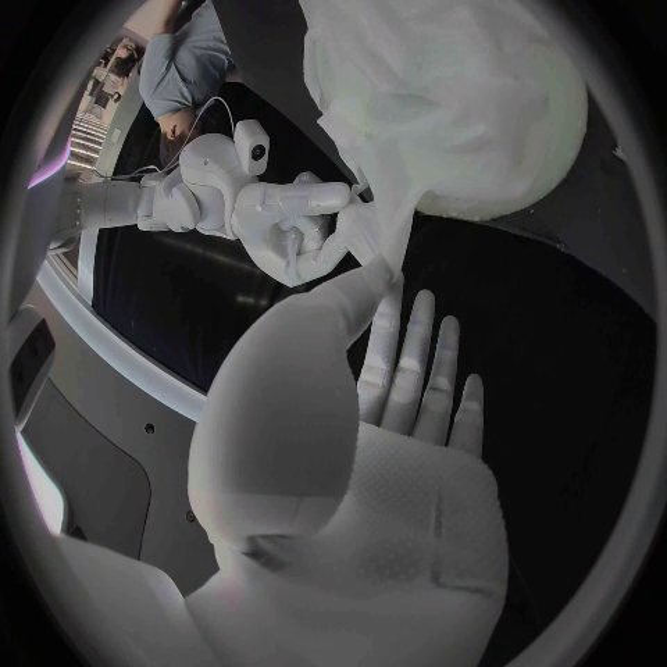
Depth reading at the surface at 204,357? From the lens, the surface at 204,357 is about 117.5 cm away.
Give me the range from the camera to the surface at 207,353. The distance between the lens and the surface at 207,353 is 116.8 cm.
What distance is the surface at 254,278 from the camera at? In this image, the depth of the surface at 254,278 is roughly 106.6 cm.
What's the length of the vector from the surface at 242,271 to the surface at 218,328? The surface at 242,271 and the surface at 218,328 sit about 36.3 cm from each other.
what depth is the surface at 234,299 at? The z-distance from the camera to the surface at 234,299 is 107.8 cm.
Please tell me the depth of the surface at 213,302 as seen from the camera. The camera is separated from the surface at 213,302 by 104.3 cm.
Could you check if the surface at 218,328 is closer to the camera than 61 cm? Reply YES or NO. NO
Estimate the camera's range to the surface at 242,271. The depth at the surface at 242,271 is 102.6 cm.
